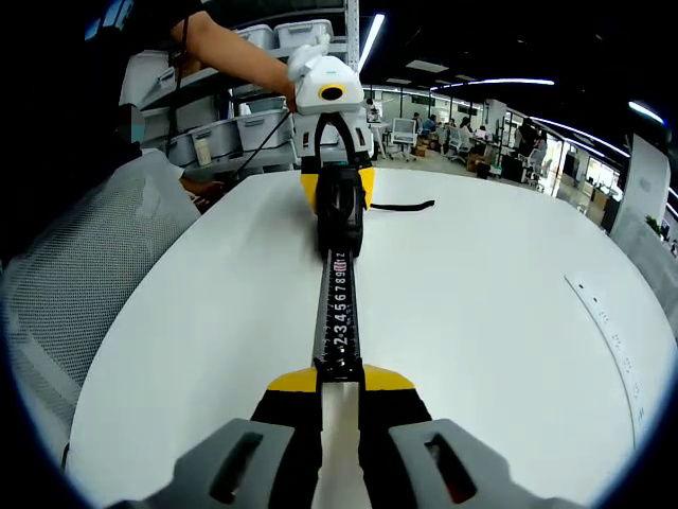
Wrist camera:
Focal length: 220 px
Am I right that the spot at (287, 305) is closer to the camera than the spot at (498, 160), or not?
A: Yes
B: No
A
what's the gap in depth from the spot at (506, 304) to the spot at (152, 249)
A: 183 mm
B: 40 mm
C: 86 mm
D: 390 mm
C
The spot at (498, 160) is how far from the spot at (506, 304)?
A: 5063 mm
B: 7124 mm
A
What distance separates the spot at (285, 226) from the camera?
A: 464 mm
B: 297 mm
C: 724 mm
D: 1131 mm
B
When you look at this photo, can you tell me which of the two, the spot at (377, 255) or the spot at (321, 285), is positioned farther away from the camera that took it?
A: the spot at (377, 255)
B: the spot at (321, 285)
A
